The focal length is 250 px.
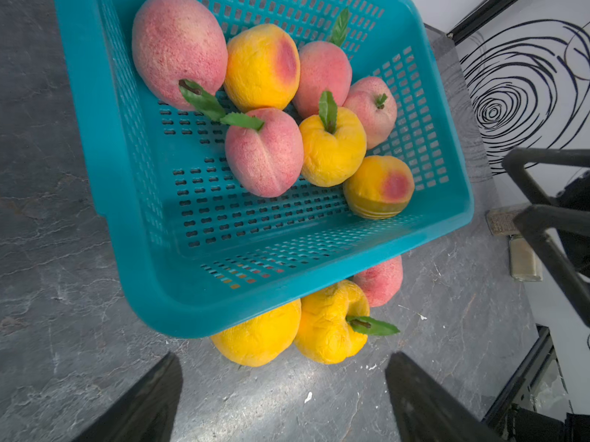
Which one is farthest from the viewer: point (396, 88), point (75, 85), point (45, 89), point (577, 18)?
point (577, 18)

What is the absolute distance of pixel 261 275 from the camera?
0.157m

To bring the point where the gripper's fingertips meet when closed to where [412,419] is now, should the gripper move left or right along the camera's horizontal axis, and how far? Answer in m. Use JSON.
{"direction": "right", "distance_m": 0.042}

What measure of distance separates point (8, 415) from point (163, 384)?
162 mm

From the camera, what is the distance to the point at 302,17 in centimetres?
26.3

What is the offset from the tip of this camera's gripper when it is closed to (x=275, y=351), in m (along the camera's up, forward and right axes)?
(-0.039, 0.087, -0.010)

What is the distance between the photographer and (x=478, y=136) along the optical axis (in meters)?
0.622

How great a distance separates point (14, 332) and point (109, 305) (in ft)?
0.168

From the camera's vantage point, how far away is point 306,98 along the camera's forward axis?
0.877ft

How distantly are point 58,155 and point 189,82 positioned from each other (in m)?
0.111

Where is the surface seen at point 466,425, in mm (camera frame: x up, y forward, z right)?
(-47, 62, 42)

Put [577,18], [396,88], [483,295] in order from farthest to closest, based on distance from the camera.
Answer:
[577,18] → [483,295] → [396,88]

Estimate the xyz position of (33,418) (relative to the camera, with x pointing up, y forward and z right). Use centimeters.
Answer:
(-11.8, 14.8, -16.7)

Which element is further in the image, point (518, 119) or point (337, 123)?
point (518, 119)

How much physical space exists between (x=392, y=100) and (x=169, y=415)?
1.121 ft

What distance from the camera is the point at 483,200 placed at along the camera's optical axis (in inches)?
22.56

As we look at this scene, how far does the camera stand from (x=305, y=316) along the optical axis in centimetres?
21.4

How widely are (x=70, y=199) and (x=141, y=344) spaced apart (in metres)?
0.116

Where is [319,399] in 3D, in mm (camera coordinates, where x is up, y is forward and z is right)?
(-177, 261, 25)

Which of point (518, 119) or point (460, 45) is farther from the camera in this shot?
point (460, 45)

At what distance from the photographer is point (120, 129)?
112mm

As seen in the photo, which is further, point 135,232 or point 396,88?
point 396,88

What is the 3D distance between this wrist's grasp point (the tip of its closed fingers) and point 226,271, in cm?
9.7

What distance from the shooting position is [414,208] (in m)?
0.316

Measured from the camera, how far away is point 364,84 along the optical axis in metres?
0.294

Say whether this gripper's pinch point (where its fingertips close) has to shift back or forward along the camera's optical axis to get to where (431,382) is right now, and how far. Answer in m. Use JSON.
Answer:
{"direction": "back", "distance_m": 0.017}

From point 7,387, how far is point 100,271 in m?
0.078
